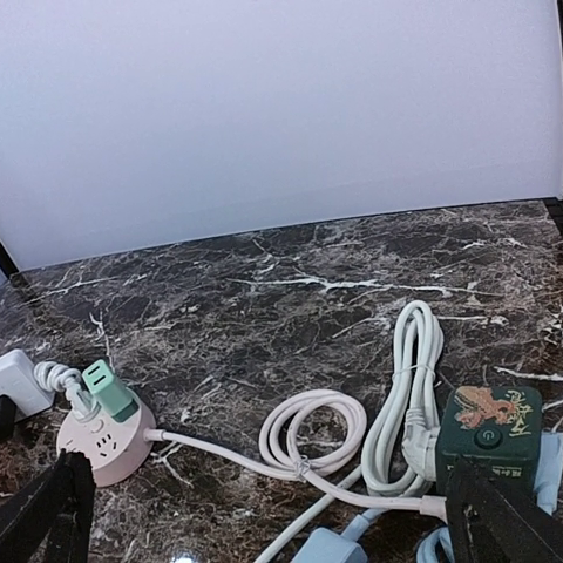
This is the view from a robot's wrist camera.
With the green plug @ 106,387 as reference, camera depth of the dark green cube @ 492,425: closer.
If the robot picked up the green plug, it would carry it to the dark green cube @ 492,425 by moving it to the right in the frame.
